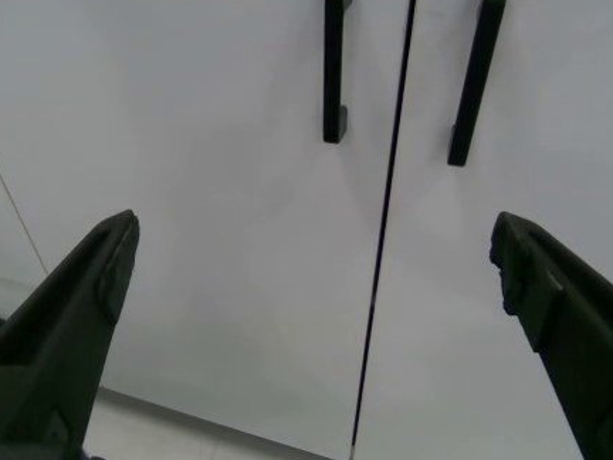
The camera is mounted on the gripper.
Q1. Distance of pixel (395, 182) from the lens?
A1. 34 cm.

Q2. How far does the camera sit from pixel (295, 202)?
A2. 37 cm.

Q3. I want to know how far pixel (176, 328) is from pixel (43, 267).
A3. 18 cm.

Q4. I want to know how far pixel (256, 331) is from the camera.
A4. 50 cm.

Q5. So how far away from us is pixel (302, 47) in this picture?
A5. 29 cm.

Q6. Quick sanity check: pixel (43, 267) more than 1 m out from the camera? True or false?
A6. False.

